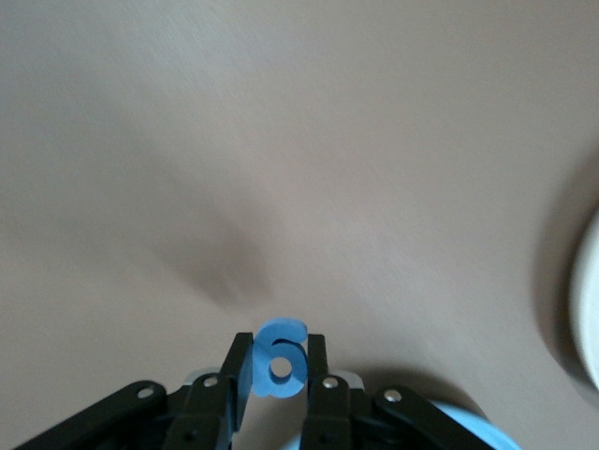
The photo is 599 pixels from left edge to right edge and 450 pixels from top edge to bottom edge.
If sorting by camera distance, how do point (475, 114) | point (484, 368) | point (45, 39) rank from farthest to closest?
point (484, 368)
point (475, 114)
point (45, 39)

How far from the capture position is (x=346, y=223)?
0.206 metres

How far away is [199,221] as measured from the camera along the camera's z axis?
0.197m

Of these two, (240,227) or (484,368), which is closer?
(240,227)

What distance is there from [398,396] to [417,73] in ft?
0.540

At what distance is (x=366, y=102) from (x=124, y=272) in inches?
6.34

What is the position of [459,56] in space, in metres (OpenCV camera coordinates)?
(0.086, -0.094, 0.197)

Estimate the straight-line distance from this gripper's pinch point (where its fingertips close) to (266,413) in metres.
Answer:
0.075

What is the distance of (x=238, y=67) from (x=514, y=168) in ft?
0.545

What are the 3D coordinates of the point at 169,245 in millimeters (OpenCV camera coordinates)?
(-72, 9, 197)

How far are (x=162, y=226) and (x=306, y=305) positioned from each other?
3.61 inches

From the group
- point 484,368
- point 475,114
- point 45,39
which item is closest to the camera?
point 45,39

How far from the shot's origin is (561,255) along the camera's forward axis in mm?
223

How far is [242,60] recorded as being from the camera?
0.186m

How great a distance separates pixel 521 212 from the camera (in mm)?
216

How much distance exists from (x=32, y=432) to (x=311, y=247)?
0.191 m

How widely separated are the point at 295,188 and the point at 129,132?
0.298 feet

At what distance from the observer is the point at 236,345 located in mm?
148

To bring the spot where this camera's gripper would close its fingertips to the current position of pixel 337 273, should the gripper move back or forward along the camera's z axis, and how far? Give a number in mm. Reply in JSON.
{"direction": "forward", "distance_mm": 46}

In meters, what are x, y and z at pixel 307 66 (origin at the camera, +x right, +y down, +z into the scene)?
(0.003, -0.086, 0.190)

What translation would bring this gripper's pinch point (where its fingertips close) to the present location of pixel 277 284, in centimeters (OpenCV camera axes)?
(-0.4, -3.1, 4.3)

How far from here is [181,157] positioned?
0.626 ft

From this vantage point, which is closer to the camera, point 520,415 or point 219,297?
point 219,297

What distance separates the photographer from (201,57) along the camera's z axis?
18.4 cm

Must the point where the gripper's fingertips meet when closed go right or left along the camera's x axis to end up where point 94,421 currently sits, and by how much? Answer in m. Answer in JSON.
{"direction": "left", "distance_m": 0.045}

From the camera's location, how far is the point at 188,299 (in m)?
0.203

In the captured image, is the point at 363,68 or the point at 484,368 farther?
the point at 484,368
